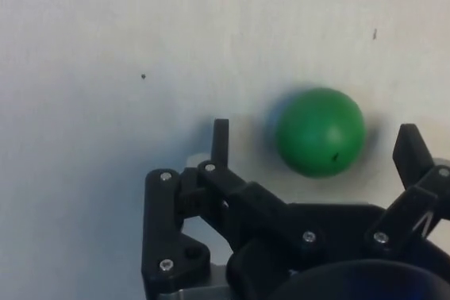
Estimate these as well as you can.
the green ball est. width: 4.3 centimeters.
the green ball camera distance: 22.2 centimeters.
